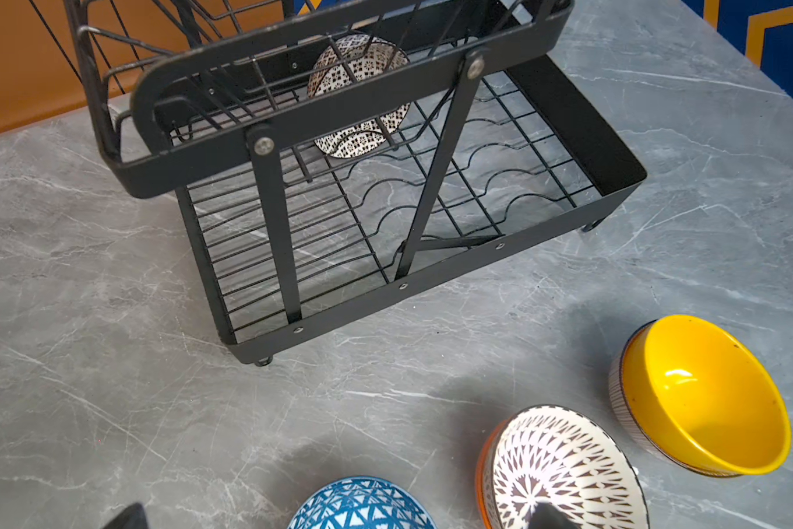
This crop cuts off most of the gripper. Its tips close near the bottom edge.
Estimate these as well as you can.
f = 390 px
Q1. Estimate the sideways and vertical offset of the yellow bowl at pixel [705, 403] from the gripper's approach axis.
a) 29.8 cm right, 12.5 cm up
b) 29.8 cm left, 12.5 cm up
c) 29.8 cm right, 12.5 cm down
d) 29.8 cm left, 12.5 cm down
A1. c

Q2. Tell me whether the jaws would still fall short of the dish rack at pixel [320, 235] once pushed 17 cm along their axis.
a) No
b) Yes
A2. b

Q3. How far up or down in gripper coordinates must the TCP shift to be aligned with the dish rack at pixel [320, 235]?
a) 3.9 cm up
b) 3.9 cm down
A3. b

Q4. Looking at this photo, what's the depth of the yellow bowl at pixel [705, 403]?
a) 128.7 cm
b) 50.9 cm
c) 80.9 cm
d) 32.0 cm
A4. d

